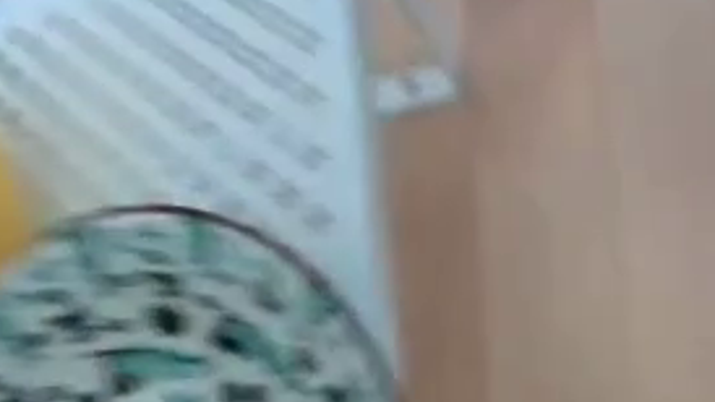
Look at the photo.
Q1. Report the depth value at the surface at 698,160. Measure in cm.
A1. I'd estimate 31.3 centimetres.

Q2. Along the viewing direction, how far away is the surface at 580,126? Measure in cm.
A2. That's 33.2 centimetres.

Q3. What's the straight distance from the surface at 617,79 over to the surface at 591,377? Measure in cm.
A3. The distance is about 10.8 centimetres.

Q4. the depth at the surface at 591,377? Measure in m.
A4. That's 0.301 metres.

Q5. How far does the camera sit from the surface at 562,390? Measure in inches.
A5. The camera is 11.9 inches from the surface at 562,390.

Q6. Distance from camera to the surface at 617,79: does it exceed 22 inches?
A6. No.

